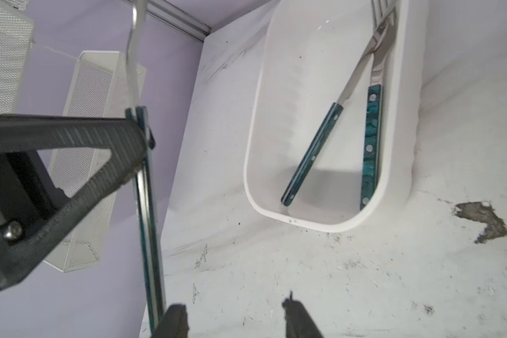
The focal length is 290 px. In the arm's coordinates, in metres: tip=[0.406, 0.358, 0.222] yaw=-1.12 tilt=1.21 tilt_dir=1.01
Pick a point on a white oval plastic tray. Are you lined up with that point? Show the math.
White oval plastic tray: at (321, 20)
Going straight down, the gripper lands at: (466, 305)
Offset right in the picture ≈ -0.053 m
Offset up in the picture ≈ 0.289 m
Picture right, in the arm's axes = (cos(yaw), sin(yaw)) = (cos(-1.12), sin(-1.12)) = (0.436, -0.900)
Picture up, in the arm's axes = (-sin(yaw), cos(yaw)) = (0.900, 0.436)
Move = offset right * picture right + offset up * picture up = -0.053 * (0.436, -0.900) + 0.289 * (0.900, 0.436) = (0.237, 0.174) m
Goal = tip + move = (0.406, 0.358) + (0.237, 0.174) = (0.643, 0.532) m
Length of the move = sqrt(0.237^2 + 0.174^2) = 0.294 m
Lined up (within 0.02 m)? 0.294 >= 0.02, so no
